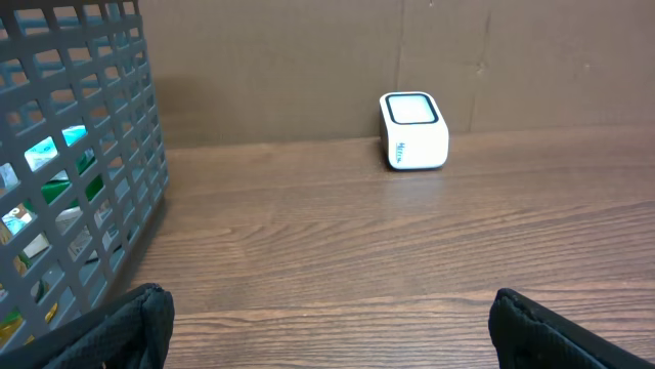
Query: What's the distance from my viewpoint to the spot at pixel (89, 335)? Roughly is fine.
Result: 7 centimeters
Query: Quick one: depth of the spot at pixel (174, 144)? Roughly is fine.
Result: 62 centimeters
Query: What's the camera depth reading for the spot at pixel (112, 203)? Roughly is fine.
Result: 28 centimeters
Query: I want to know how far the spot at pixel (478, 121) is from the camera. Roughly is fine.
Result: 63 centimeters
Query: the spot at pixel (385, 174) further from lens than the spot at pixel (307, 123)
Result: no
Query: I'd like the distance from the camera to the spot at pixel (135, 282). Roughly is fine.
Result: 33 centimeters
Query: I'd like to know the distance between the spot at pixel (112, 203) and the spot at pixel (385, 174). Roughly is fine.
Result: 35 centimeters
